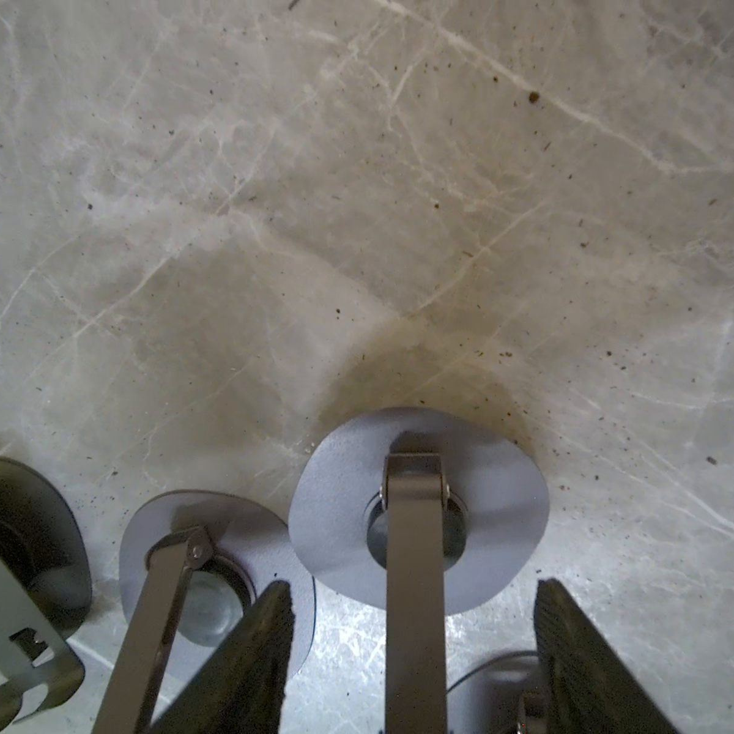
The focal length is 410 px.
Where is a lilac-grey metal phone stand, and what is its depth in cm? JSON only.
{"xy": [417, 508], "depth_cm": 11.3}
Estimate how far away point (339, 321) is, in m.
0.14
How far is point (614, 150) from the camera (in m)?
0.13
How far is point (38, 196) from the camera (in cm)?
15.1
